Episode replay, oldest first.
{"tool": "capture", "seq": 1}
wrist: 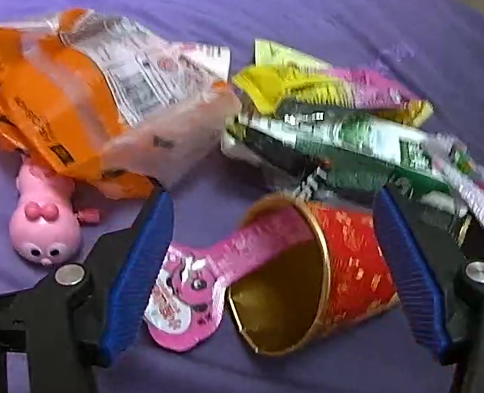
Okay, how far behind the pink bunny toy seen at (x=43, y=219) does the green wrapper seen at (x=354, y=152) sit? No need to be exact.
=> ~7 cm
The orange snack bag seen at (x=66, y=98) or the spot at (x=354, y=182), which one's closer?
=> the orange snack bag seen at (x=66, y=98)
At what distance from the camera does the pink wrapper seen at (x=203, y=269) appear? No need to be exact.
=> ~19 cm
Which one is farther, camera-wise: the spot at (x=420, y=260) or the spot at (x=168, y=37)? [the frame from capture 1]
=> the spot at (x=168, y=37)
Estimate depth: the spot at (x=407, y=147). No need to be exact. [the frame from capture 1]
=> ~27 cm
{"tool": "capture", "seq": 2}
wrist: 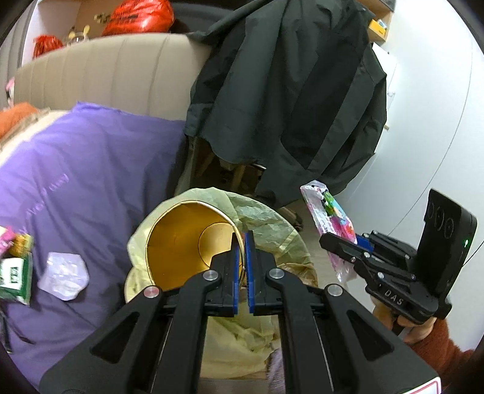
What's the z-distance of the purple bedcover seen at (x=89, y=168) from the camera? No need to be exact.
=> ~31 cm
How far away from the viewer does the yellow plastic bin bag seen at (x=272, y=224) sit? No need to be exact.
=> ~29 cm
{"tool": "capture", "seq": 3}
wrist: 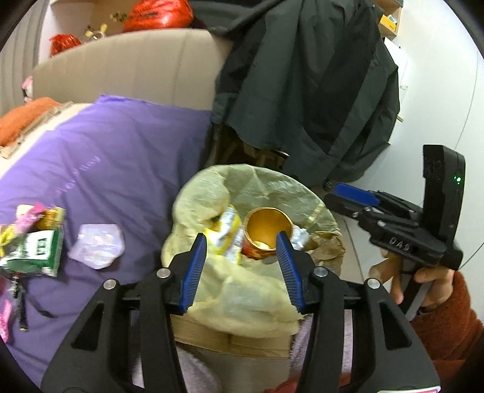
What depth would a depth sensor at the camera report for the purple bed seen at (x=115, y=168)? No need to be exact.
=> ~31 cm
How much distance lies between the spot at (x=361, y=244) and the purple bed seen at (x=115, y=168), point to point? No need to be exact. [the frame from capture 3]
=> ~122 cm
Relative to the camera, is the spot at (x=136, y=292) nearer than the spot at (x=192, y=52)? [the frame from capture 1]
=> yep
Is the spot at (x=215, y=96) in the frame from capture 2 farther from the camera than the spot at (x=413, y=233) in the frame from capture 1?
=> yep
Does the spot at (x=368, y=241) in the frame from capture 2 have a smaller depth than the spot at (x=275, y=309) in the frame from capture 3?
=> nope
